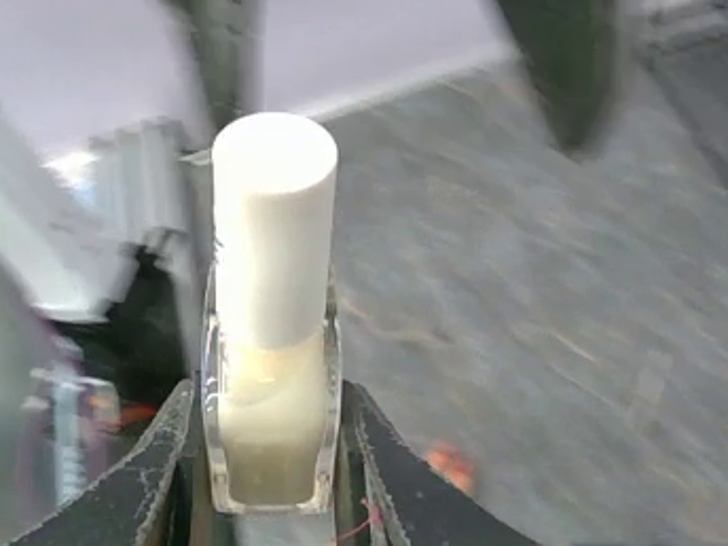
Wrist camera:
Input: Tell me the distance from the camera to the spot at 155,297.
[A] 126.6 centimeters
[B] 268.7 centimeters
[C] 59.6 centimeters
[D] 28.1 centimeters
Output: [C]
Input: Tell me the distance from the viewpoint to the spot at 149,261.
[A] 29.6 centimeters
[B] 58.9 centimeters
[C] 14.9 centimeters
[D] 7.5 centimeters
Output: [B]
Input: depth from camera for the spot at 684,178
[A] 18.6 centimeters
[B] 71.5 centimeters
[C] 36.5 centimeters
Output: [B]
